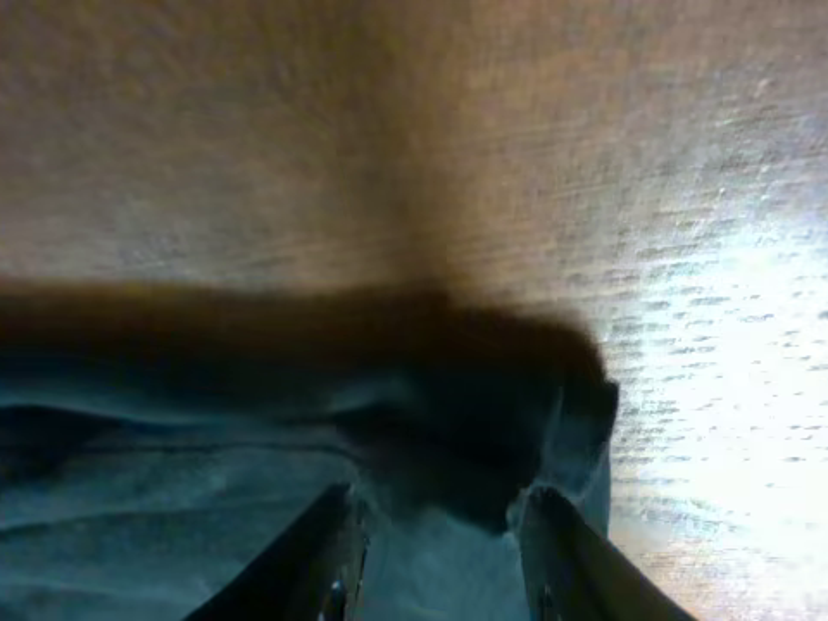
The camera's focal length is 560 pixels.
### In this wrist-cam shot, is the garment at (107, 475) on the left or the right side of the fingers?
Left, judging by the image.

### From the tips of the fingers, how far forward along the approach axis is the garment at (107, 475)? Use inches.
0.8 in forward.

